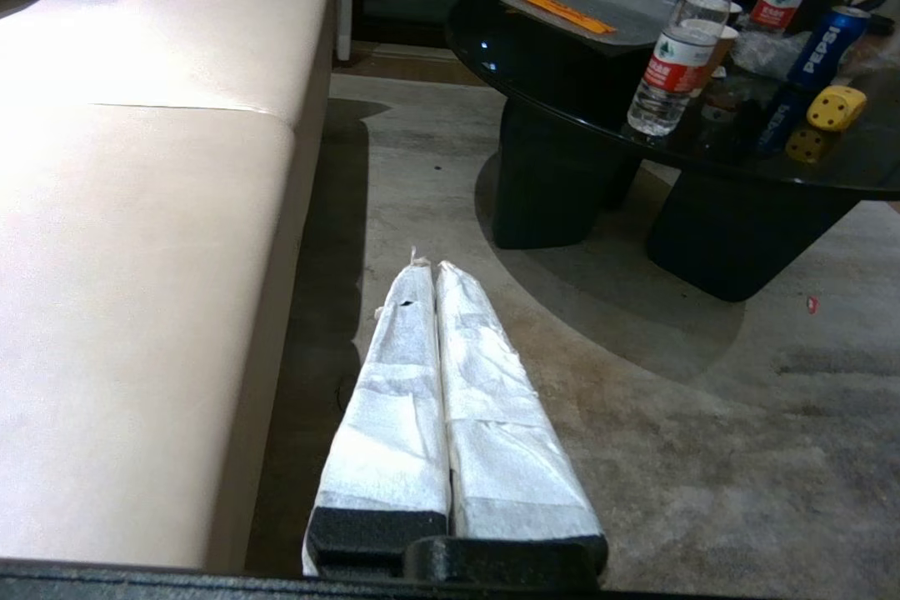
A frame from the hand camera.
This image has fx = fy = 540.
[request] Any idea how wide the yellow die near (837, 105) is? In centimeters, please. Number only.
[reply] 6.0
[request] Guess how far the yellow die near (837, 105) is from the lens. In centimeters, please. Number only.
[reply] 75.5
